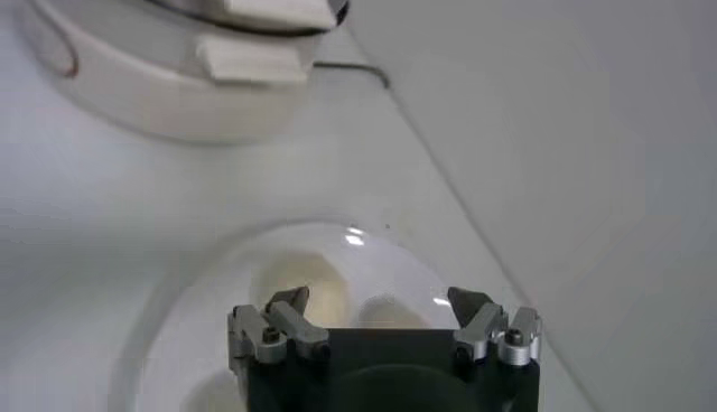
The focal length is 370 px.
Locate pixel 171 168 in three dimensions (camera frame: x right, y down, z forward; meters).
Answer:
(-0.172, -0.035, 0.329)

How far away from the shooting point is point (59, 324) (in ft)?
0.82

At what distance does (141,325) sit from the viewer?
0.27 m

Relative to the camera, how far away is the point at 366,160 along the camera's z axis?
0.43 meters

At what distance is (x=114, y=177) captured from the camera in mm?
305

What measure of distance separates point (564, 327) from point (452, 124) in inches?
11.84

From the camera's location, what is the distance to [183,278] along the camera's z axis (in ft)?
0.95

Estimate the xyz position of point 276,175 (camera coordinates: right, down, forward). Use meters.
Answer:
(-0.087, -0.033, 0.369)

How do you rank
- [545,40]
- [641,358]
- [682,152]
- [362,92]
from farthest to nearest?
[362,92], [545,40], [641,358], [682,152]

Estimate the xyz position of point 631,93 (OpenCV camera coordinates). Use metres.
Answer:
(0.255, -0.108, 0.345)

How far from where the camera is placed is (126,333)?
0.26 m

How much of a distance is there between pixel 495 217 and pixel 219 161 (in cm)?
35.0

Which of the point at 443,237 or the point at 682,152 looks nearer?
the point at 682,152

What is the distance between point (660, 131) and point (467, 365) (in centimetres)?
32.2

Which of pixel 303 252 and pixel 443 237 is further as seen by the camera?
pixel 443 237

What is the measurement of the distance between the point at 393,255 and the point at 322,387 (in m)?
0.26

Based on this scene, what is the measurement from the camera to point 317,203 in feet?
1.23

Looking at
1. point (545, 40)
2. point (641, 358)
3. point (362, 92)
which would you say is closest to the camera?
point (641, 358)

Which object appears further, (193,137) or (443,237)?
(443,237)

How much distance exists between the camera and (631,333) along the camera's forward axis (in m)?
0.37

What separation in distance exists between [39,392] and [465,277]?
37.5 cm

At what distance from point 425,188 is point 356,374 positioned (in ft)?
1.12

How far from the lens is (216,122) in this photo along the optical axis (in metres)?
0.36
